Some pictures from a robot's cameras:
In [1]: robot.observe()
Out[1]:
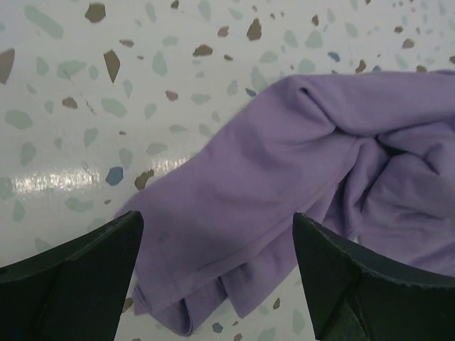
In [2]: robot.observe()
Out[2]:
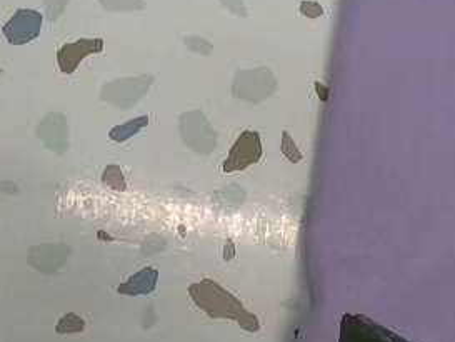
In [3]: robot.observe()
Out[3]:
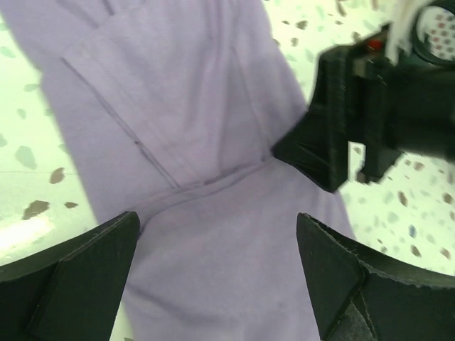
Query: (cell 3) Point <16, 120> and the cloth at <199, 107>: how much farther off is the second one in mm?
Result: 60 mm
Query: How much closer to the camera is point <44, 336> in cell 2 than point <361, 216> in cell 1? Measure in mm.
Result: 42 mm
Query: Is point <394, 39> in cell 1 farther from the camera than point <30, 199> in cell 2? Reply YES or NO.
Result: YES
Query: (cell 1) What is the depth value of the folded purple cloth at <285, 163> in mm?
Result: 224 mm
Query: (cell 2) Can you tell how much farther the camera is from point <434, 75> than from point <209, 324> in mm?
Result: 44 mm
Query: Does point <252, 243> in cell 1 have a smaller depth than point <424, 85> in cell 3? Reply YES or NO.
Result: NO
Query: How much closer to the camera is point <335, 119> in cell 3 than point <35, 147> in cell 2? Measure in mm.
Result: 59 mm
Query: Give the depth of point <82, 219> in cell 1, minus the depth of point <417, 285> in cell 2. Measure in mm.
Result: -59 mm
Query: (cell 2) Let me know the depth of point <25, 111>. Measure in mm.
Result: 234 mm
